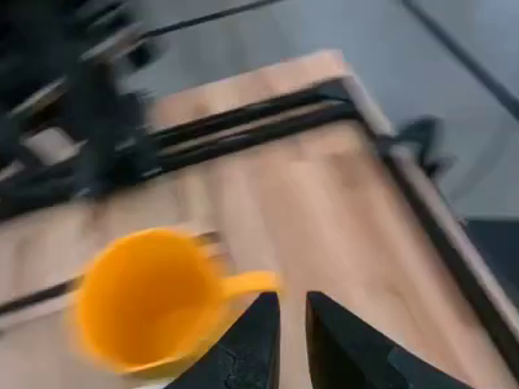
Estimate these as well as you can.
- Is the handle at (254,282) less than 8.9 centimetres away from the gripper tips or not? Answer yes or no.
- no
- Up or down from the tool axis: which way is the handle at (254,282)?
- down
